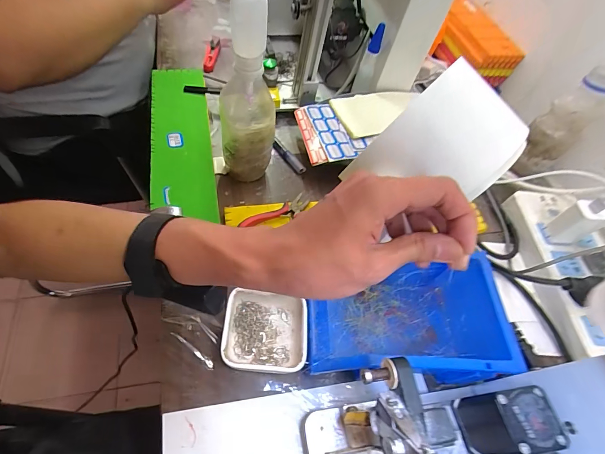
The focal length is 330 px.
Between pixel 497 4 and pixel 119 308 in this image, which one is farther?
pixel 119 308

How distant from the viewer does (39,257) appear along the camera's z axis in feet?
0.827

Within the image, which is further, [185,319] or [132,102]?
[132,102]

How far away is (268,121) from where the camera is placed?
0.386 meters

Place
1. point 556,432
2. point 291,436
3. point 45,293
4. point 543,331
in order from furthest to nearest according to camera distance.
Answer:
1. point 45,293
2. point 543,331
3. point 291,436
4. point 556,432

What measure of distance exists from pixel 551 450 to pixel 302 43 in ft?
1.637

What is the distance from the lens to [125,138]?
54.9 cm

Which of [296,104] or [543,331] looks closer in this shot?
[543,331]

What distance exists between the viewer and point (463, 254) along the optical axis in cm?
21.3

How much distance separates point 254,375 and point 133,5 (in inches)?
21.13

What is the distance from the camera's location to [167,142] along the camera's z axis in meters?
0.451

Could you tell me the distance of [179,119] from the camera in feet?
1.590

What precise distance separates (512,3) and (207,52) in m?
0.558

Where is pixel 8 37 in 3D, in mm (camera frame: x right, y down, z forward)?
(-343, -219, 371)

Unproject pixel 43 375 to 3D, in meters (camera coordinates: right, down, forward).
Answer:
(-0.783, 0.448, 0.914)

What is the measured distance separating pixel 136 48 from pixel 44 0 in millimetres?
221

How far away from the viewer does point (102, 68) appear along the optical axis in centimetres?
55.4

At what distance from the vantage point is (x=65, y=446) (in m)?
0.353

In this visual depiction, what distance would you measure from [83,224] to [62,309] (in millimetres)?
958

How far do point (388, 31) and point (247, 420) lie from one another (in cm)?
51.0

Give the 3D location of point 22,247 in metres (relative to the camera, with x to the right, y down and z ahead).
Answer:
(-0.226, 0.017, 0.249)

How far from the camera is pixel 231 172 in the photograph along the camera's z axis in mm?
454

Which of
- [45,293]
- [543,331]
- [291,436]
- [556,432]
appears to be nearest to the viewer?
[556,432]
